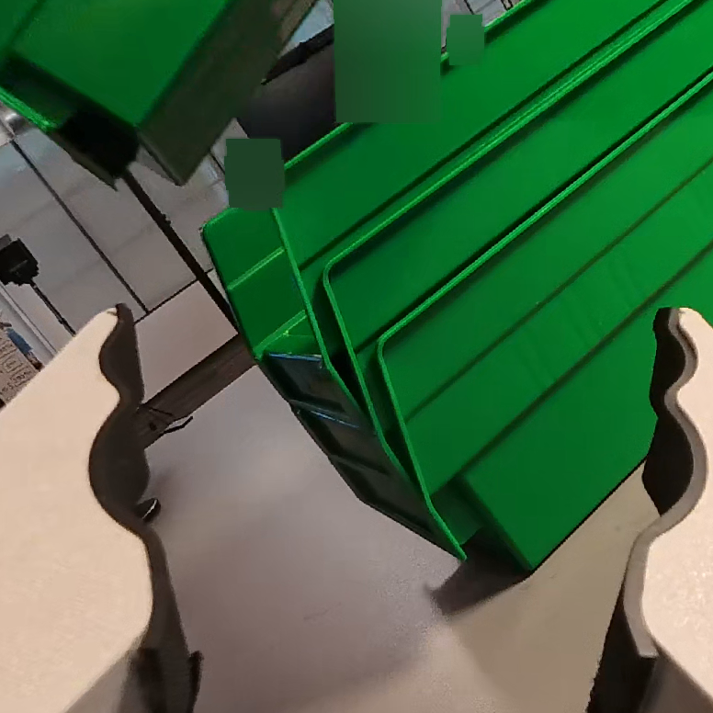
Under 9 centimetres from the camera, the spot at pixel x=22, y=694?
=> Yes.
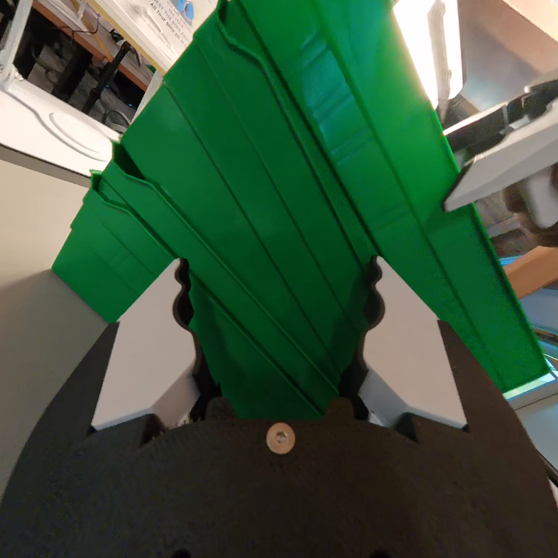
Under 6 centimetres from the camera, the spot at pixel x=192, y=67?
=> No.
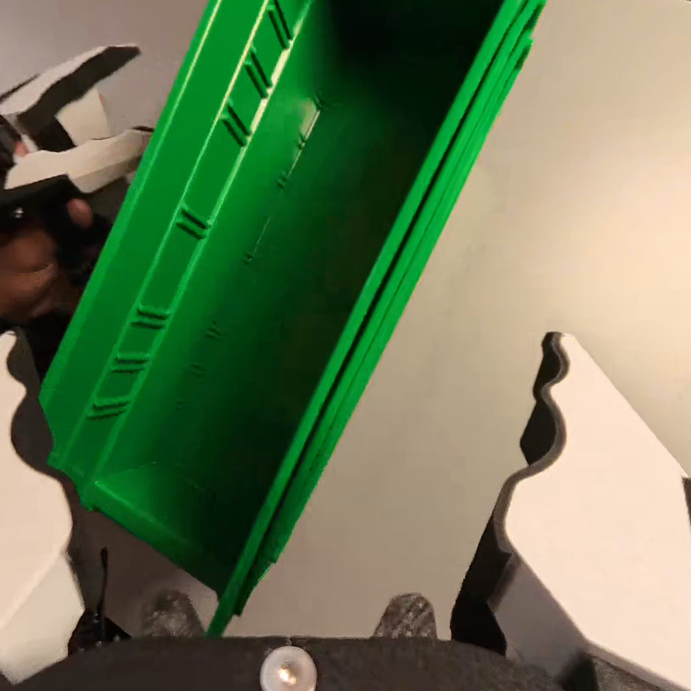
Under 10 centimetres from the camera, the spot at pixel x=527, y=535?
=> Yes.
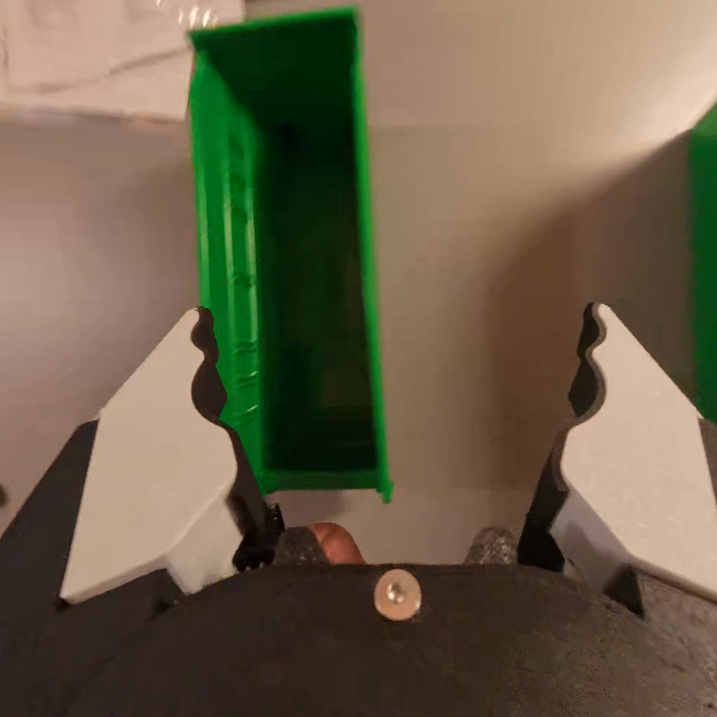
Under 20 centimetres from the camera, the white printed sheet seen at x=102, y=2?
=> No.
